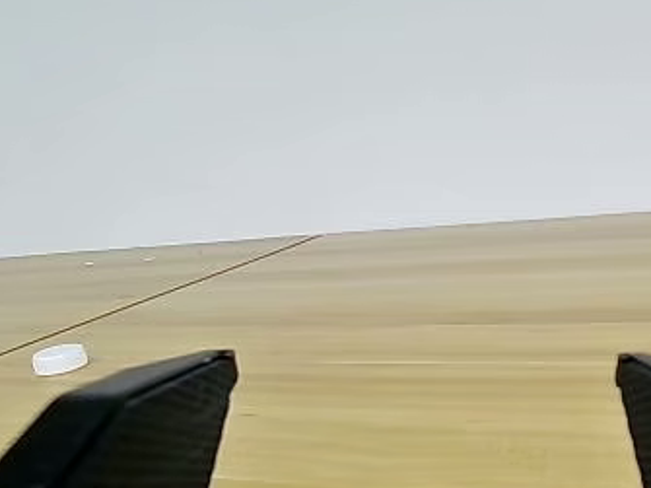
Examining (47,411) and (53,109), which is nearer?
(47,411)

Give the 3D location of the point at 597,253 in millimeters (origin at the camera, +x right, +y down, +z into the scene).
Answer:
(208, 7, 427)

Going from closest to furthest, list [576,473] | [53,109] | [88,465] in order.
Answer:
1. [88,465]
2. [576,473]
3. [53,109]

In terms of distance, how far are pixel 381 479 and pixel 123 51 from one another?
59.8 cm

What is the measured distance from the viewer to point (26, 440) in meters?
0.066

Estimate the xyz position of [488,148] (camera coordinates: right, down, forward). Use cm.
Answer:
(15.8, -9.3, 56.2)

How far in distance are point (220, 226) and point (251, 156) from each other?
0.289 feet

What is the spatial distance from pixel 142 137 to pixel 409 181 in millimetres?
297

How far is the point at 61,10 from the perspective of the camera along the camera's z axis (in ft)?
2.236

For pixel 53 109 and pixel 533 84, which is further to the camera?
pixel 53 109

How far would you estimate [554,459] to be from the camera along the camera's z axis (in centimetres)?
17.9

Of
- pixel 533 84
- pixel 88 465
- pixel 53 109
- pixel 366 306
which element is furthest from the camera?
pixel 53 109

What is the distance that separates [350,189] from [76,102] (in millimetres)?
317

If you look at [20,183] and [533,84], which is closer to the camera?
[533,84]

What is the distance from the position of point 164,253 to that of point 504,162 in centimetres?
37.1

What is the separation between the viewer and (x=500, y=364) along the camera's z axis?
0.859 feet

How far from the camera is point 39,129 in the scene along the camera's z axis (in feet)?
2.384

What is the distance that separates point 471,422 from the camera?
21.4 centimetres

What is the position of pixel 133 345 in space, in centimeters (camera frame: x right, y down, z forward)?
(-11.1, 6.0, 36.1)

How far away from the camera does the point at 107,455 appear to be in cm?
6.6

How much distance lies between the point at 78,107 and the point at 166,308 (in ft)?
1.143

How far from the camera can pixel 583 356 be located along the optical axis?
25.9cm

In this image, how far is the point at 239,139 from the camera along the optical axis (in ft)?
2.131
